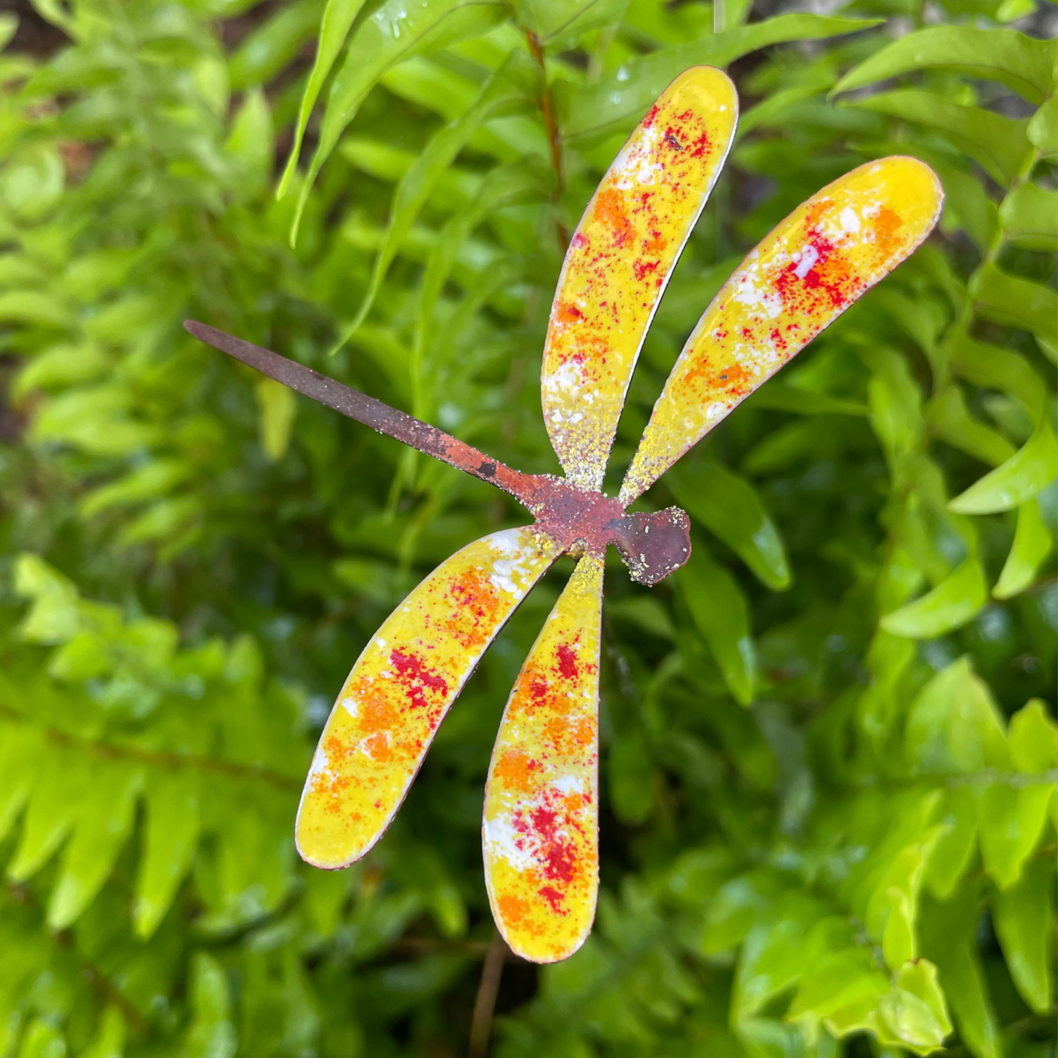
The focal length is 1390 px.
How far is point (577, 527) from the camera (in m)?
0.195
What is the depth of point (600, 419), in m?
0.200
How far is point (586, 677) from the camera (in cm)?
19.4
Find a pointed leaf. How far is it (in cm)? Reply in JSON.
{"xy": [667, 64], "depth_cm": 24.9}
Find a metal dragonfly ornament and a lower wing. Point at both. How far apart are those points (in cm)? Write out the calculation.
Metal dragonfly ornament: pixel (573, 504), depth ≈ 19.6 cm
Lower wing: pixel (548, 784), depth ≈ 19.2 cm
Offset in the image plane ≈ 3.9 cm
Depth offset = 19.6 - 19.2 = 0.4 cm
Total distance = √(offset in the image plane² + depth offset²) = √(3.9² + 0.4²) = 3.9 cm
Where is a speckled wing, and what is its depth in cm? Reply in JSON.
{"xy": [630, 263], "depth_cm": 20.0}
